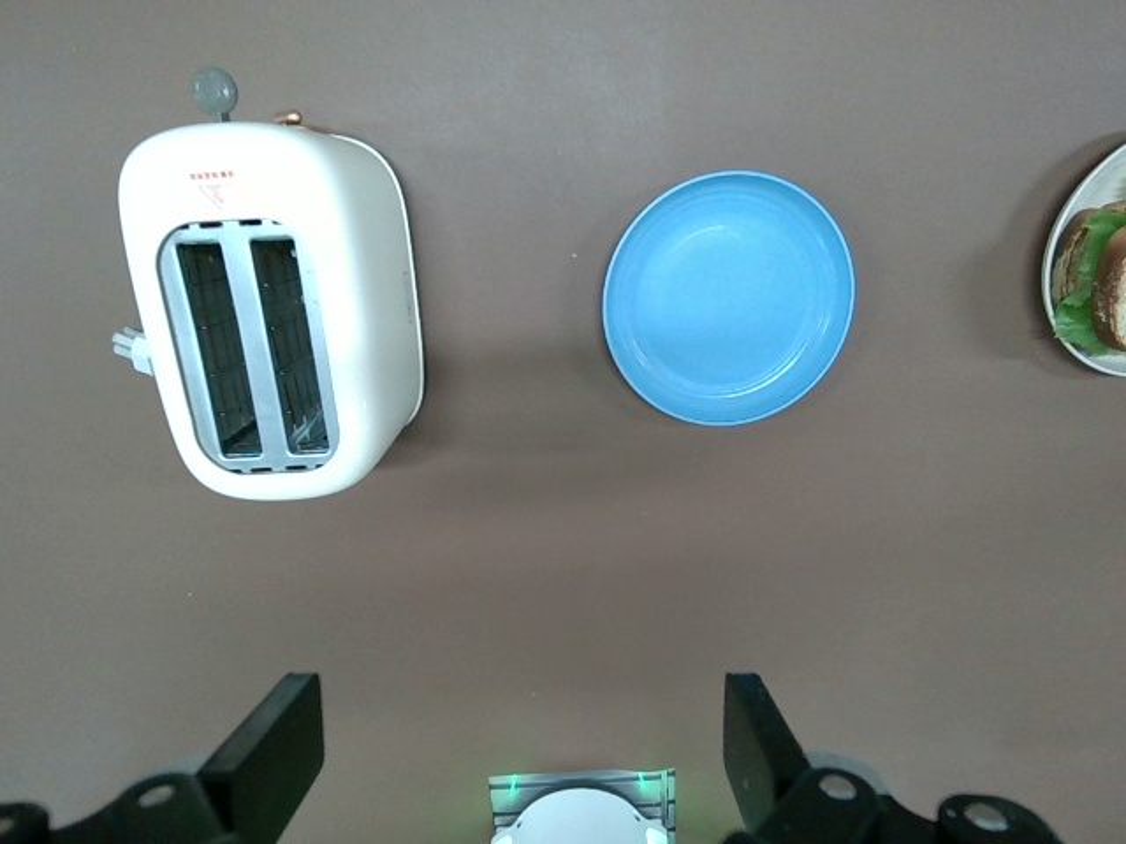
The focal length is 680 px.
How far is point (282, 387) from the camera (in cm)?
41.7
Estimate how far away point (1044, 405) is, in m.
0.591
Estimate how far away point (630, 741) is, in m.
0.695
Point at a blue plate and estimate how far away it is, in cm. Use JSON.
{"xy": [729, 298], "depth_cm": 55.1}
